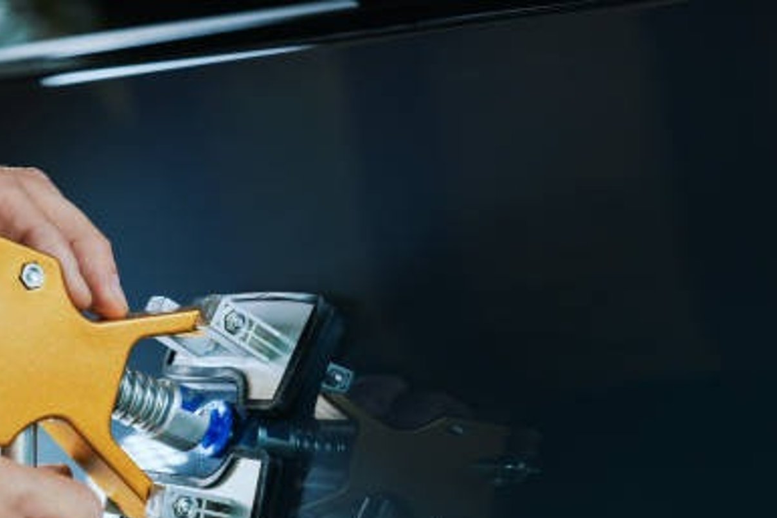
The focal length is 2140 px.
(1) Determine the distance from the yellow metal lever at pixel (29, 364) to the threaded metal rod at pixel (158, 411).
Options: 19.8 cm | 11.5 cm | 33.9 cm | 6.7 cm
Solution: 6.7 cm
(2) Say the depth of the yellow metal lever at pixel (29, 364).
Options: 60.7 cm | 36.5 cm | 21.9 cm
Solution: 60.7 cm
